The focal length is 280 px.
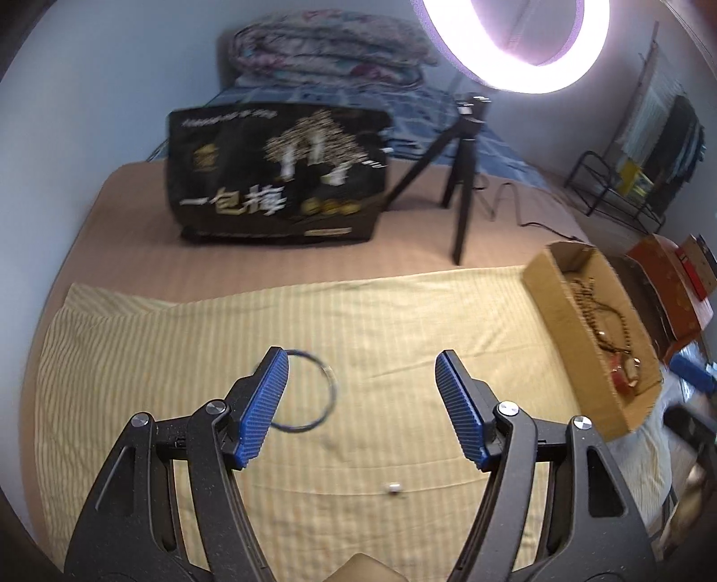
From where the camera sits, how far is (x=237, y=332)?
0.744 feet

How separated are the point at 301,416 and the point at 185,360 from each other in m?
0.11

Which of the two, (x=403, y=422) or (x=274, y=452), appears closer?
(x=274, y=452)

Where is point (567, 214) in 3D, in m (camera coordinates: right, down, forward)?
(0.505, -0.164, 0.513)

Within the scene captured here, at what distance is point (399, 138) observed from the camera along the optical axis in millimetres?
578

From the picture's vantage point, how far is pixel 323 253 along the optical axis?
30.6cm

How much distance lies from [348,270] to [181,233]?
20.8 centimetres

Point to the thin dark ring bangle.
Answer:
(308, 391)

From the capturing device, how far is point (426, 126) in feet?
2.22

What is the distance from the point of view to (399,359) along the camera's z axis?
0.24 m

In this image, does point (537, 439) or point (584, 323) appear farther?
point (584, 323)

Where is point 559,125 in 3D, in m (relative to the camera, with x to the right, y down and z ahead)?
(1.428, -1.124, 1.339)

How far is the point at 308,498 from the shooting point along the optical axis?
15.6cm

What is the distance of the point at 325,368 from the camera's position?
0.22m

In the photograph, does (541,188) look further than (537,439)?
Yes

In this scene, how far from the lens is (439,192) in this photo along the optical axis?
0.43 metres

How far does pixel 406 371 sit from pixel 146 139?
659 millimetres

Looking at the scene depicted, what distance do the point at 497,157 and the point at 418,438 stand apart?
737 mm
